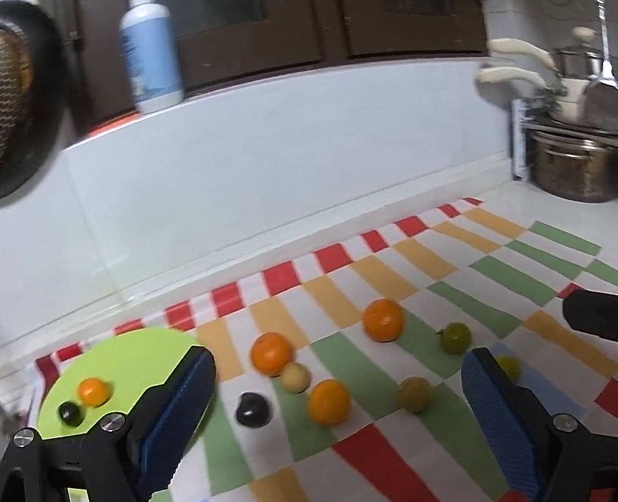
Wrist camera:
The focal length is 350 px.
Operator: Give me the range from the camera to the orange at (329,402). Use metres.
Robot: Looks like 0.241 meters.
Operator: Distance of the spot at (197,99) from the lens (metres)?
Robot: The spot at (197,99) sits about 0.361 meters away.
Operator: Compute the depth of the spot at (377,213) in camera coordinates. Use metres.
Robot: I'd estimate 0.499 meters.
